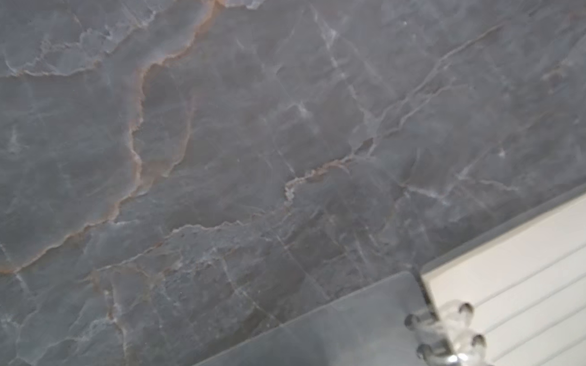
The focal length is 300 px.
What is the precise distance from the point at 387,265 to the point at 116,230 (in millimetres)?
90

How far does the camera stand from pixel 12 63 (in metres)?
0.10

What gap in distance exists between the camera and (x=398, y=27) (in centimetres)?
11.2

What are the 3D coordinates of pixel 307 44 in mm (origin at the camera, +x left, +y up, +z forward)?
(-5, 44, 109)

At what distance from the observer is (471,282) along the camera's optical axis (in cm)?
9.9

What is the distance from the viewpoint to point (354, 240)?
0.10 metres

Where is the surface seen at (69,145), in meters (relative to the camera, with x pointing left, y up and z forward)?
(0.075, 0.011, 0.098)

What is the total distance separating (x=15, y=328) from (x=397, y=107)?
14.3 centimetres

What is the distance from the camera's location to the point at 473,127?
0.358 feet

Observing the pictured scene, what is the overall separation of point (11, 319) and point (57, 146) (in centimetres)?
5.4

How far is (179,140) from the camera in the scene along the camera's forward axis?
0.10 m

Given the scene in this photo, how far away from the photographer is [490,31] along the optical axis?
11.4 cm

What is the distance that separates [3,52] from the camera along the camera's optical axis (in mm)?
101

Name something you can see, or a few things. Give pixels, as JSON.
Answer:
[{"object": "flipped frosted clear plastic cover", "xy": [315, 337]}]

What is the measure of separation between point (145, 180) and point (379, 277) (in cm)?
8.3
